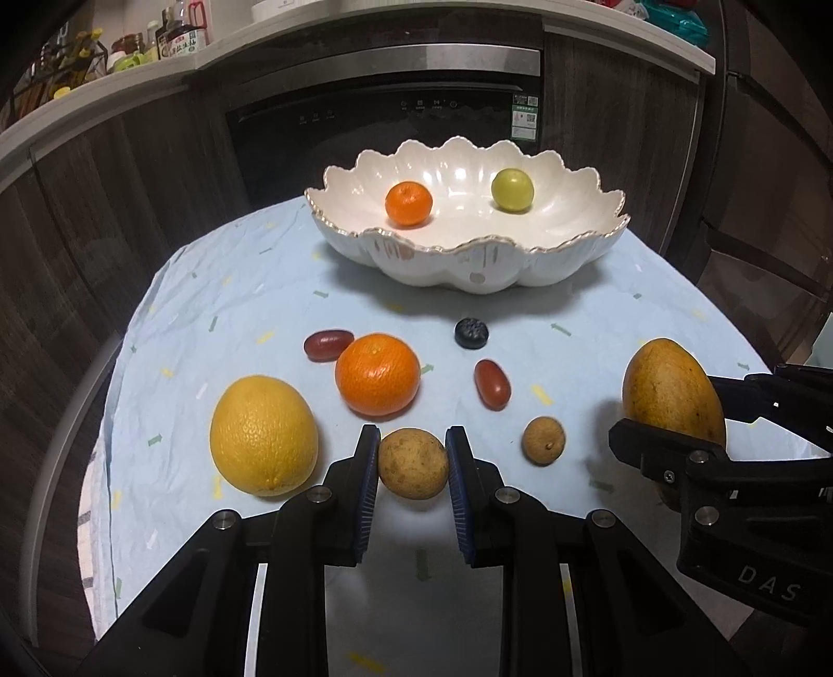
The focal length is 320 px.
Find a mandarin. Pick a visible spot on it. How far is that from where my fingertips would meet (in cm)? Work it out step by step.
Where the fingertips would meet: pixel (411, 437), depth ≈ 13.1 cm
Mandarin: pixel (377, 370), depth ≈ 15.7 cm
Ahead = object depth - fingertip depth = 15.7 - 13.1 = 2.6 cm
Right of the fingertips ≈ -1.7 cm
Down from the fingertips ≈ -2.7 cm
Straight-line distance = √(ahead² + right² + down²) = √(2.6² + (-1.7)² + (-2.7)²) = 4.1 cm
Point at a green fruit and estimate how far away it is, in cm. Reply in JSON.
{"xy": [513, 191], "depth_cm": 29.0}
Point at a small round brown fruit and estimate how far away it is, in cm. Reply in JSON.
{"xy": [545, 438], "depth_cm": 13.7}
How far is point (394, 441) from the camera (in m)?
0.108
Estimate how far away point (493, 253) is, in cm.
16.2
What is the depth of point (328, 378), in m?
0.193
